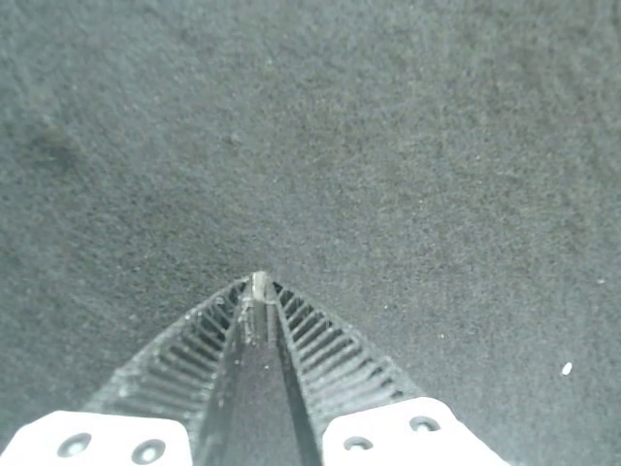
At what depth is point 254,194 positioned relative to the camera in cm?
15.7

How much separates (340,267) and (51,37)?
4.94 inches

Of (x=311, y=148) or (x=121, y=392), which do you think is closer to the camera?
(x=121, y=392)

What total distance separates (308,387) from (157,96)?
111 mm

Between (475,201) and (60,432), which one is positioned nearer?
(60,432)

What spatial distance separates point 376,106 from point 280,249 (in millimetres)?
64

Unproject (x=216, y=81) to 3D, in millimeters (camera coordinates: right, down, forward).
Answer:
(-30, -50, 153)

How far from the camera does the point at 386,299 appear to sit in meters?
0.168

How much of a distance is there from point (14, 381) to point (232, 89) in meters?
0.121

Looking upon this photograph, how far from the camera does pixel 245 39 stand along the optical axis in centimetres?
15.4

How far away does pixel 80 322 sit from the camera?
14.7 centimetres

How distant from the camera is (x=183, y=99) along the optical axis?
5.98 inches

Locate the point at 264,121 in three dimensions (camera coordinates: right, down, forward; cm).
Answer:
(-1.4, -3.7, 15.6)

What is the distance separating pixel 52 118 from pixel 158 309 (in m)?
0.071

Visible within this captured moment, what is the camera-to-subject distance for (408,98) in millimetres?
167

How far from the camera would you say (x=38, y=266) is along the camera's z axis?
145mm

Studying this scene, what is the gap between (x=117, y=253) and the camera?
0.485 feet

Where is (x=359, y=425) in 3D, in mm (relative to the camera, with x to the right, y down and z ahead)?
(10, 34, 75)

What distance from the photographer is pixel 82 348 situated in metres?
0.147

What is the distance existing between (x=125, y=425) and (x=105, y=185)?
9.6 centimetres
